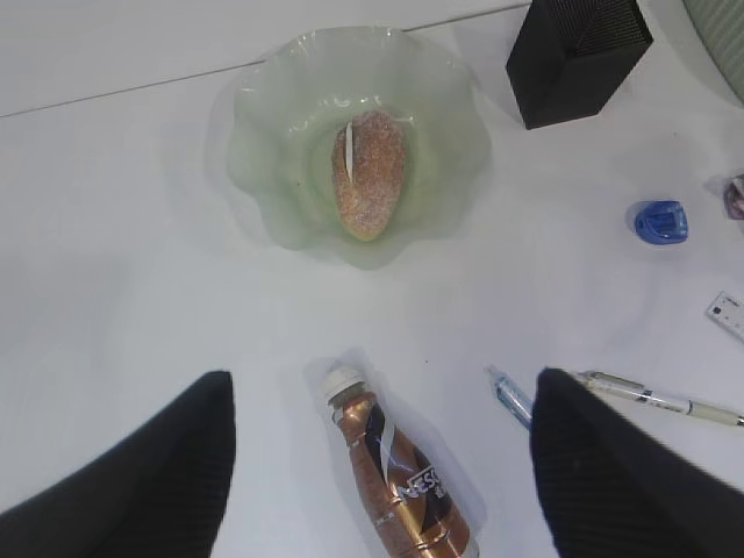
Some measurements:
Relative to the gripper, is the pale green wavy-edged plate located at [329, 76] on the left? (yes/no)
Yes

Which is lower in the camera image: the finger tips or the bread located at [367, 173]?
The finger tips

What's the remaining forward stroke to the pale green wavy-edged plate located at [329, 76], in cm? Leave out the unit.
44.2

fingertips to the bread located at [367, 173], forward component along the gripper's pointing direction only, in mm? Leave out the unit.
349

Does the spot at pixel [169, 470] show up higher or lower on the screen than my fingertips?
Lower

